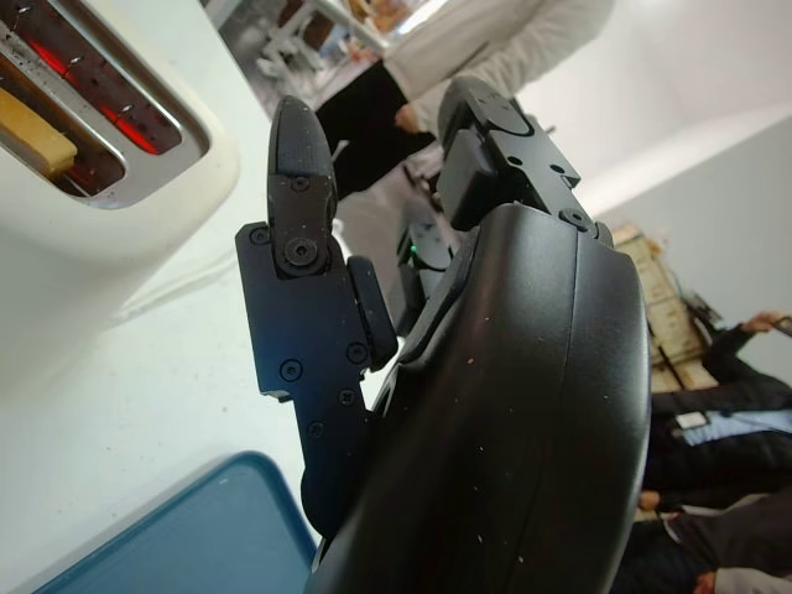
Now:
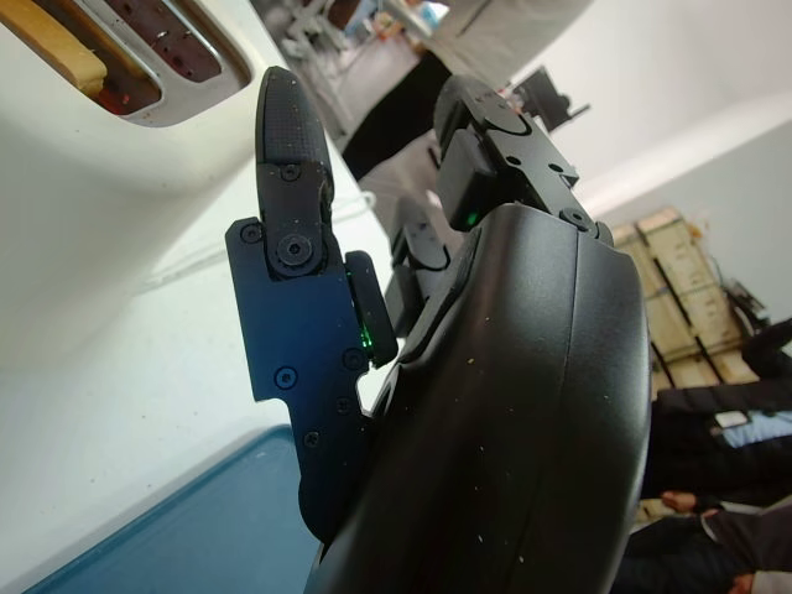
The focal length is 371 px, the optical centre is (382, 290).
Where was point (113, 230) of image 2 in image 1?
[80, 293]
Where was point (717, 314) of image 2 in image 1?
[678, 325]
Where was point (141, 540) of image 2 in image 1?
[106, 566]
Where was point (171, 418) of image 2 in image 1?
[135, 449]
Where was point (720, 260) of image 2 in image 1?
[679, 274]
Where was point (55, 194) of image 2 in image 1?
[29, 269]
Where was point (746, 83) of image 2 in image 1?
[701, 106]
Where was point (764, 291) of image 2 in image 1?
[721, 302]
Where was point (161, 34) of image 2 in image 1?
[126, 107]
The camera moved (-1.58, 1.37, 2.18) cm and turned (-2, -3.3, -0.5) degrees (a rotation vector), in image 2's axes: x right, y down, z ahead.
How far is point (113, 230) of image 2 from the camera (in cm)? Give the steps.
Match in image 1: (80, 293)
Lens distortion: small
Without the rotation = (80, 293) rotated by (2, 3.3, 0.5) degrees = (114, 278)
Disparity in y = 278 - 230 = 48 px
Pixels from centre = 278 - 290 = -12 px
Depth = (focal length × move down - pixels from centre × move ahead) / disparity = (371 × 1.37 - (-12) × 2.18) / 48 = (508.27 - (-26.16)) / 48 = 534.43 / 48 = 11.1 cm
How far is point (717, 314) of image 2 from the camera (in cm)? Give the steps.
Match in image 1: (678, 325)
Lens distortion: small
Without the rotation = (678, 325) rotated by (2, 3.3, 0.5) degrees = (713, 316)
Disparity in x = 713 - 717 = -4 px, too small to triangulate
Depth ≈ 241.0 cm
